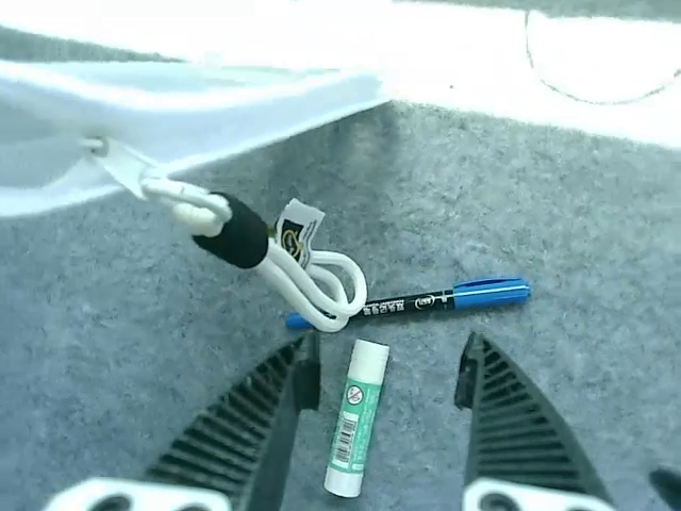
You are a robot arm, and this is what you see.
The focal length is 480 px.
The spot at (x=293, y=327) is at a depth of 291 millimetres.
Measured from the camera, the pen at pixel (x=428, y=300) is 268 millimetres away.
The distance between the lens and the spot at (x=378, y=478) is 266 millimetres.
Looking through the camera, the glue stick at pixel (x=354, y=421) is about 258 millimetres away.
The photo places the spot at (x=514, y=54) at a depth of 298 millimetres.
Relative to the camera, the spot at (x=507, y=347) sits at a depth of 264 millimetres.
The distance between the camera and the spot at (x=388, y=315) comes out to 279 millimetres.
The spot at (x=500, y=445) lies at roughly 87 millimetres from the camera.
